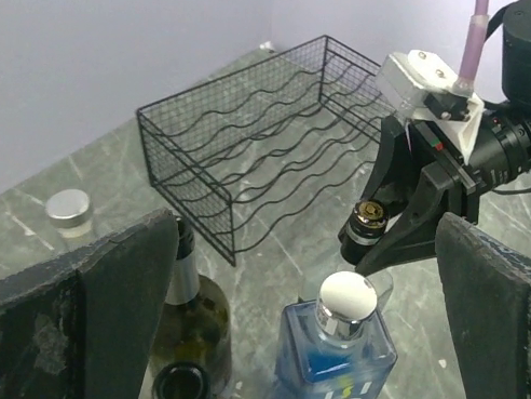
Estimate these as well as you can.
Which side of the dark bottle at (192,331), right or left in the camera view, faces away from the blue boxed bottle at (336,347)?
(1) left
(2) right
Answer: (1)
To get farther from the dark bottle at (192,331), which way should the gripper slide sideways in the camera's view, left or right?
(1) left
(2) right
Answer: (2)
